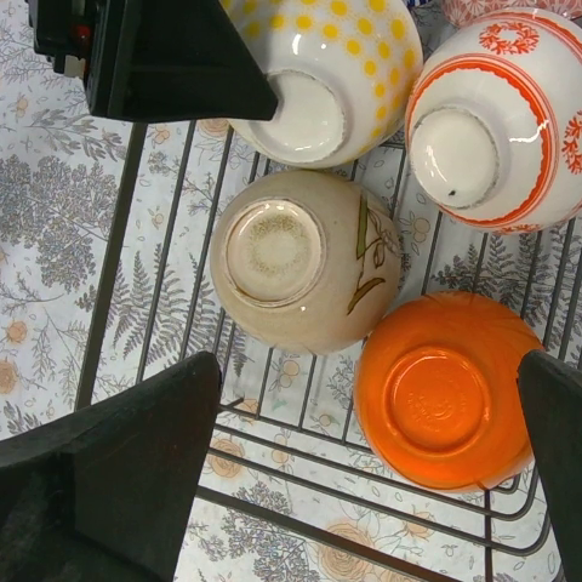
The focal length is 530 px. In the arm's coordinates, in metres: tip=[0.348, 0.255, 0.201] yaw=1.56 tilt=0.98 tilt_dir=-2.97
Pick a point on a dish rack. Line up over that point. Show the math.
Dish rack: at (507, 506)
Spot straight below the gripper: (433, 351)
Offset right in the image ≈ 0.031 m
Offset up in the image ≈ -0.098 m
Image right, in the arm's axes = (cos(yaw), sin(yaw)) = (cos(1.56), sin(1.56)) = (0.011, 1.000)
Image up, in the arm's axes = (-sin(yaw), cos(yaw)) = (-1.000, 0.011)
Move = offset right × image right + offset up × image up = 0.031 × (0.011, 1.000) + (-0.098) × (-1.000, 0.011) = (0.098, 0.030) m
New position = tip + move = (0.348, 0.255) + (0.098, 0.030) = (0.446, 0.285) m
Length of the move = √(0.098² + 0.030²) = 0.102 m
Lined up already (within 0.02 m)? 0.102 ≥ 0.02, so no
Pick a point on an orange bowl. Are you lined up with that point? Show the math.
Orange bowl: at (439, 411)
Spot straight below the gripper: (433, 351)
Offset right in the image ≈ 0.002 m
Offset up in the image ≈ -0.030 m
Image right, in the arm's axes = (cos(yaw), sin(yaw)) = (cos(1.56), sin(1.56)) = (0.011, 1.000)
Image up, in the arm's axes = (-sin(yaw), cos(yaw)) = (-1.000, 0.011)
Move = offset right × image right + offset up × image up = 0.002 × (0.011, 1.000) + (-0.030) × (-1.000, 0.011) = (0.030, 0.002) m
New position = tip + move = (0.348, 0.255) + (0.030, 0.002) = (0.378, 0.257) m
Length of the move = √(0.030² + 0.002²) = 0.030 m
Lined up (within 0.02 m)? 0.030 ≥ 0.02, so no
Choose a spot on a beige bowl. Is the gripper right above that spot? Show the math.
Beige bowl: at (303, 251)
Spot straight below the gripper: (433, 351)
Offset right in the image ≈ -0.066 m
Offset up in the image ≈ 0.052 m
Image right, in the arm's axes = (cos(yaw), sin(yaw)) = (cos(1.56), sin(1.56)) = (0.011, 1.000)
Image up, in the arm's axes = (-sin(yaw), cos(yaw)) = (-1.000, 0.011)
Move = offset right × image right + offset up × image up = -0.066 × (0.011, 1.000) + 0.052 × (-1.000, 0.011) = (-0.053, -0.065) m
New position = tip + move = (0.348, 0.255) + (-0.053, -0.065) = (0.295, 0.190) m
Length of the move = √((-0.053)² + (-0.065)²) = 0.084 m
Lined up (within 0.02 m)? 0.084 ≥ 0.02, so no
